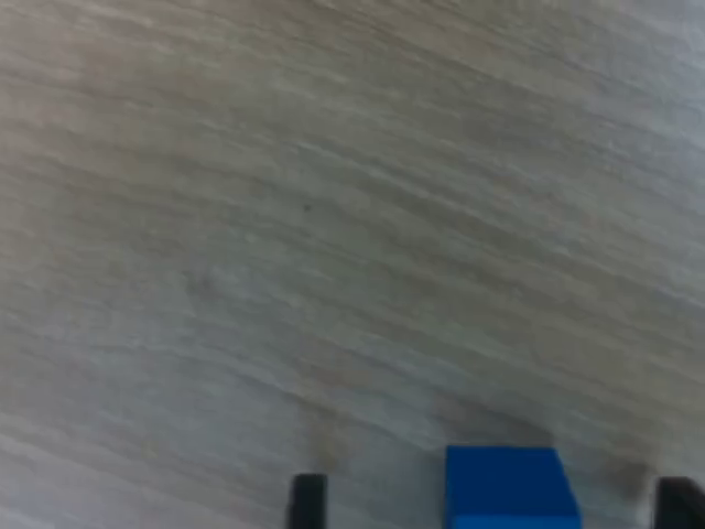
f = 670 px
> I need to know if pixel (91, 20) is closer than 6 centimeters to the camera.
No.
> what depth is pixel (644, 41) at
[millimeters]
Around 132 millimeters.
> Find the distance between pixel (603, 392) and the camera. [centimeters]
Around 15.4 centimeters.
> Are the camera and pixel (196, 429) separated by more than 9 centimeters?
Yes.
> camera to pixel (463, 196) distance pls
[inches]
Around 5.6 inches.
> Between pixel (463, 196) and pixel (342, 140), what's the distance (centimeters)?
Around 2.8 centimeters.
